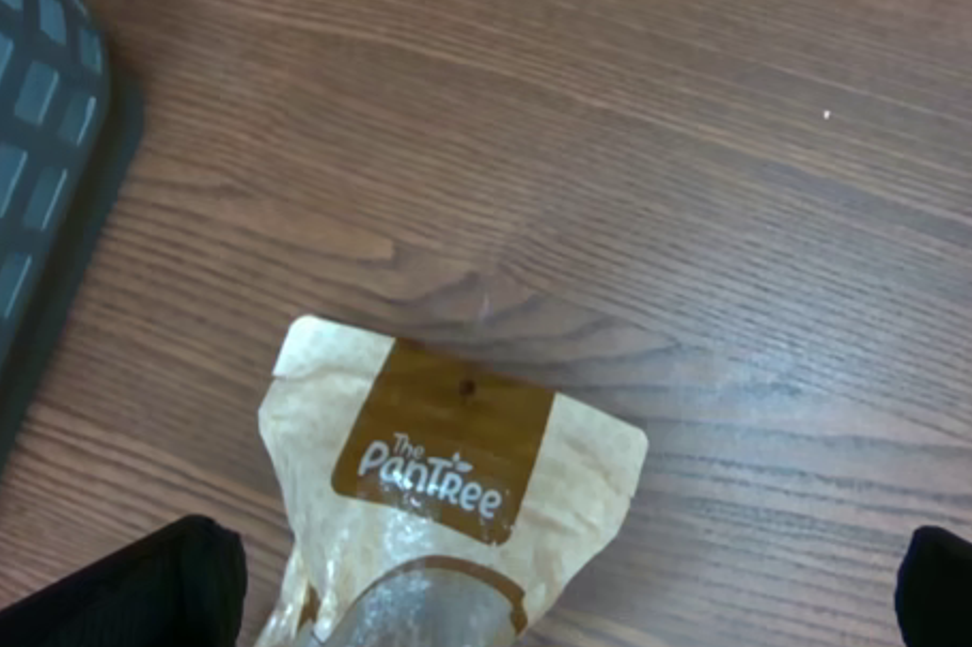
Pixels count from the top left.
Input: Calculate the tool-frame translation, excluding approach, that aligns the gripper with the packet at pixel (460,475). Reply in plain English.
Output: The alignment correction needed for the packet at pixel (460,475) in the gripper frame is 1 inch to the left and 4 inches down.
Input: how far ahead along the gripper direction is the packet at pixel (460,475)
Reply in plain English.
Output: Moving straight along its axis, the tool tip reaches the level of the packet at pixel (460,475) after 5 inches.
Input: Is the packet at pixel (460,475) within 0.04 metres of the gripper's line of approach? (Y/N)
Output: N
